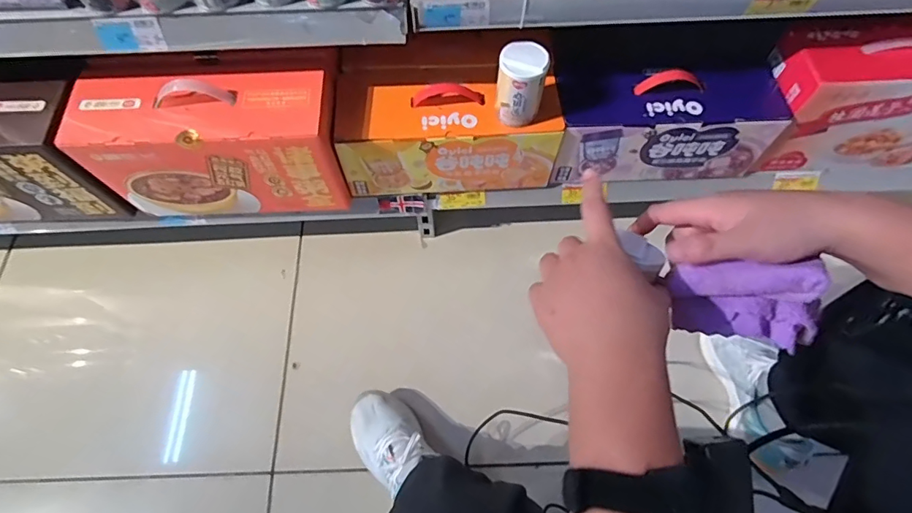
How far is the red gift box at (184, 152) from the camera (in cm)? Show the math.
Endpoints: (55, 145), (329, 134)
Real span ~ 41.5 cm
Span in the image = sqrt((329 - 55)**2 + (145 - 134)**2) = 274 px
Focal length ~ 470 px
Depth = focal length * real span / span in the image = 470 * 41.5 / 274 = 71.2 cm
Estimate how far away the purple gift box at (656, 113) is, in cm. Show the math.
Endpoints: (561, 107), (784, 97)
Real span ~ 35.8 cm
Span in the image = sqrt((784 - 561)**2 + (107 - 97)**2) = 223 px
Depth = focal length * real span / span in the image = 470 * 35.8 / 223 = 75.5 cm
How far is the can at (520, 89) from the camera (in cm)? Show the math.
Endpoints: (526, 40), (519, 127)
Real span ~ 11.9 cm
Span in the image = sqrt((526 - 519)**2 + (127 - 40)**2) = 87 px
Depth = focal length * real span / span in the image = 470 * 11.9 / 87 = 64.3 cm
